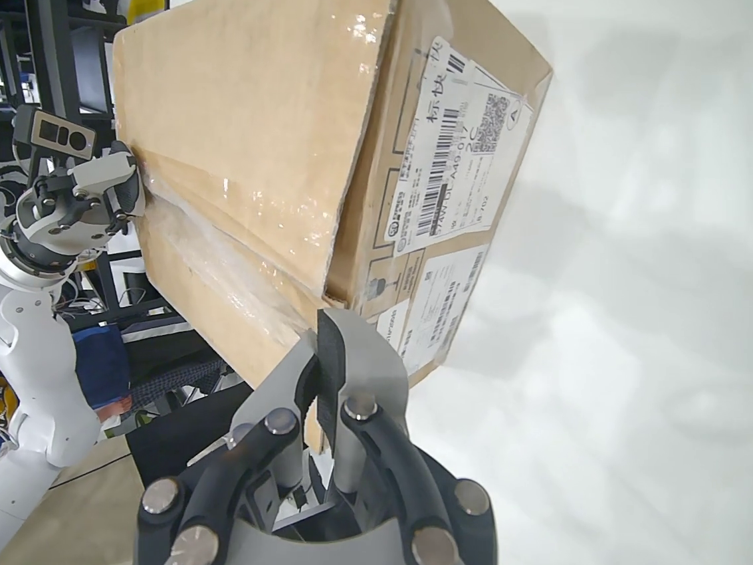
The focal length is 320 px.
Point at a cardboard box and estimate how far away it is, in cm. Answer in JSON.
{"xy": [343, 120], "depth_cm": 11.0}
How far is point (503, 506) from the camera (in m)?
0.298
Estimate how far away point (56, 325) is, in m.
0.397
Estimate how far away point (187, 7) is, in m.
0.167
